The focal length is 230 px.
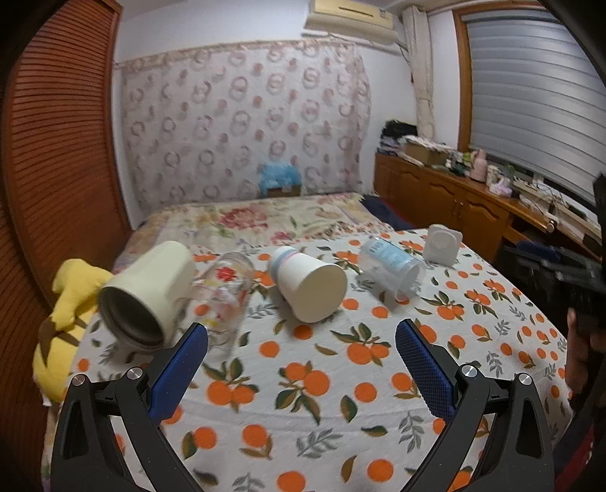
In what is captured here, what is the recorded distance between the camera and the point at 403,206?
74.72 inches

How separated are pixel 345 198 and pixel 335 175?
2.519ft

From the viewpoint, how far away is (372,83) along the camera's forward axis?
173.6cm

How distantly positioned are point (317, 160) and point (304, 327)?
2.063 meters

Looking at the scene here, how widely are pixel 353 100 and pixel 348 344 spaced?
2259mm

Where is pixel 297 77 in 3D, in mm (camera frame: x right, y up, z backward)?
(-47, 1596, -1607)

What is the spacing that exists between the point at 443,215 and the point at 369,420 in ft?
5.393

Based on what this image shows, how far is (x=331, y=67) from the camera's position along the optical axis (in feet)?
5.234

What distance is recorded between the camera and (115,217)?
90.8 cm

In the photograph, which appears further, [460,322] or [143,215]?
[143,215]

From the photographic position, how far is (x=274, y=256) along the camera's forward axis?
0.286 meters

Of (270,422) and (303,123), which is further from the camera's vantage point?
(303,123)

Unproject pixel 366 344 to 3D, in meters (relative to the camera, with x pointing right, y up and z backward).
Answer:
(0.067, -0.091, -0.226)

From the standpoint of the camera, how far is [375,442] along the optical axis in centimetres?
13.6

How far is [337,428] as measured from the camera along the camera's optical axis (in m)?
0.151

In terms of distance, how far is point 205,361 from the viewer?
20.5 cm

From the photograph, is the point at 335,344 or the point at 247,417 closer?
the point at 247,417

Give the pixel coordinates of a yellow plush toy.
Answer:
(68, 302)
